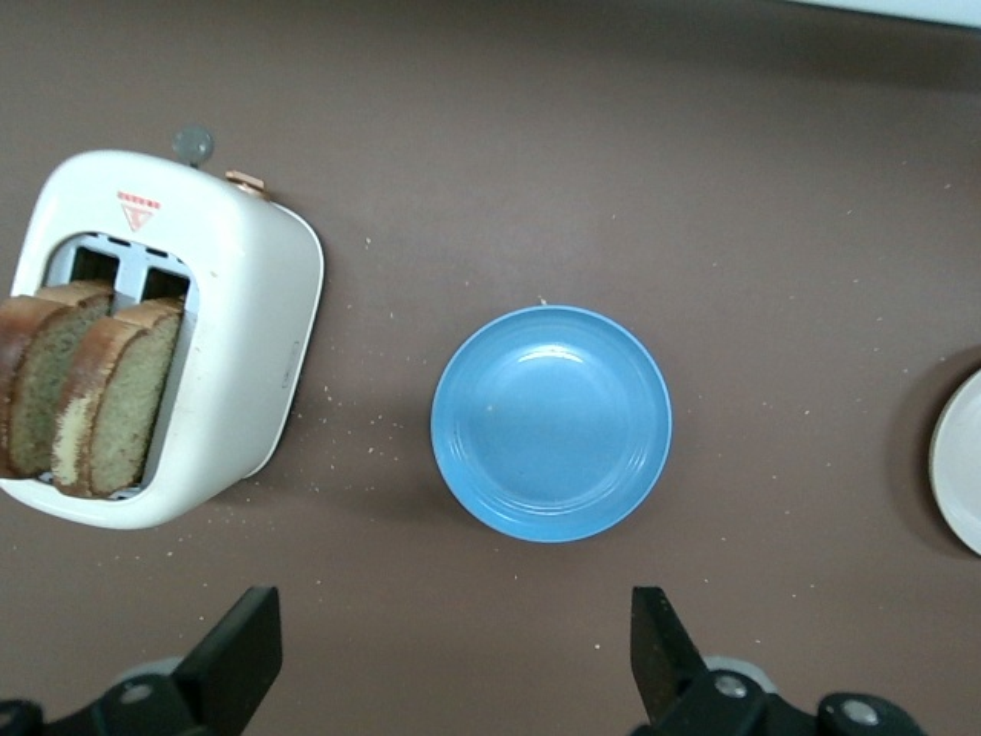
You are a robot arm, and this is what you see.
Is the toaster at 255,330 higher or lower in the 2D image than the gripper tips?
Higher.
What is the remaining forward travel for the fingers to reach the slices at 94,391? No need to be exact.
12 centimetres.
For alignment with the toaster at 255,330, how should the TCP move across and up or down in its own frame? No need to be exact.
Left by 14 centimetres, up by 7 centimetres.
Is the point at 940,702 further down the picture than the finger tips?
Yes.
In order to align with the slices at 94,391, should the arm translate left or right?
Left.
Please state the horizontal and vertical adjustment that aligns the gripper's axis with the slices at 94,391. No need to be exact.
Left by 18 centimetres, up by 4 centimetres.
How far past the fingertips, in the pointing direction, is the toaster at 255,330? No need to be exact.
21 centimetres.
